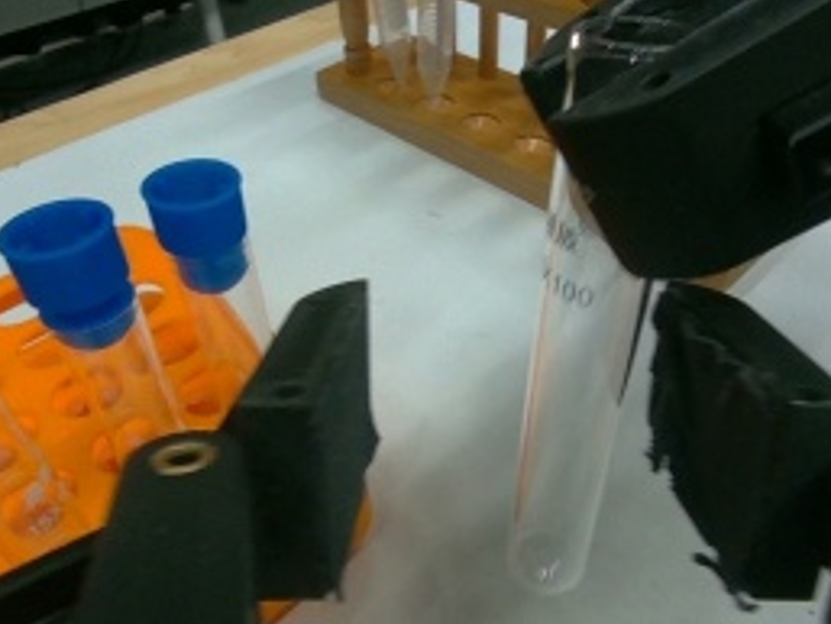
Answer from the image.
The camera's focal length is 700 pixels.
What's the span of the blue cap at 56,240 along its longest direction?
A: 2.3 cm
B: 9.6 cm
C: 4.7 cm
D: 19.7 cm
A: 2.3 cm

